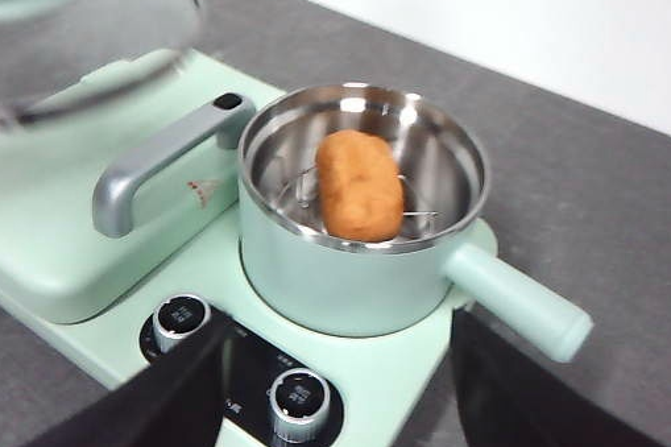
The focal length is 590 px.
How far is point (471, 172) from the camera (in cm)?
37.9
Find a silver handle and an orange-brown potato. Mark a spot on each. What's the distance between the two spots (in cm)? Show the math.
Silver handle: at (158, 166), depth ≈ 36.7 cm
Orange-brown potato: at (359, 185), depth ≈ 35.7 cm
Difference in the image plane ≈ 12.4 cm
Depth difference = 36.7 - 35.7 = 1.0 cm
Straight-line distance = sqrt(difference in the image plane^2 + depth difference^2) = sqrt(12.4^2 + 1.0^2) = 12.4 cm
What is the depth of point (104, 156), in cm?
42.1
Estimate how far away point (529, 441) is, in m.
0.08
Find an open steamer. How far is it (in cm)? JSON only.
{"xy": [343, 269], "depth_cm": 33.3}
